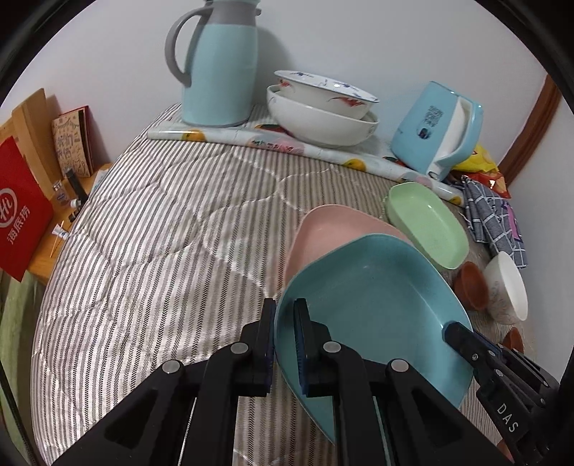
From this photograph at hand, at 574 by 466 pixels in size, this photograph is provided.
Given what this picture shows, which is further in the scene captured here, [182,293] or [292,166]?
[292,166]

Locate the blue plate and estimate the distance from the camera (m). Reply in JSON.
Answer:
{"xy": [373, 305], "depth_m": 0.149}

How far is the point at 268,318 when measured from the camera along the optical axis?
0.326 ft

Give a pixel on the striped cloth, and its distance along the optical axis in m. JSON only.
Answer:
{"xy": [161, 233], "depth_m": 0.199}

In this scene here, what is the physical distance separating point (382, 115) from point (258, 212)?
0.414 meters

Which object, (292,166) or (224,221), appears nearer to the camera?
(224,221)

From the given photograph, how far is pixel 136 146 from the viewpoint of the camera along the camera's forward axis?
26.6cm

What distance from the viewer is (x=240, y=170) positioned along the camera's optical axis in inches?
10.65

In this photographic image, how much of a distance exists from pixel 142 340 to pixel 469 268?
0.391 meters

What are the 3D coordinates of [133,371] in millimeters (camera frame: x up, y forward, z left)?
(-99, 127, 121)

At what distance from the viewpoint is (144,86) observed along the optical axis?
12.89 inches

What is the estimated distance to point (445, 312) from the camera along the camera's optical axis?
0.458ft

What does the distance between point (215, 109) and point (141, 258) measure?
0.259 meters

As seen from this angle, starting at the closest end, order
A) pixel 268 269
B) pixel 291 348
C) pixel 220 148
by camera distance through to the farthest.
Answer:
1. pixel 291 348
2. pixel 268 269
3. pixel 220 148

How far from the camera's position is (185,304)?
6.65 inches

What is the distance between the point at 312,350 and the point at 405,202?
305 mm

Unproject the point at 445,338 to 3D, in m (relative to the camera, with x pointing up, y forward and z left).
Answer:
(-0.073, 0.133, -0.132)

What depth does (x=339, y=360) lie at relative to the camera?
7.0 cm

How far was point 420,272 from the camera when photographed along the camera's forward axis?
15.4 cm
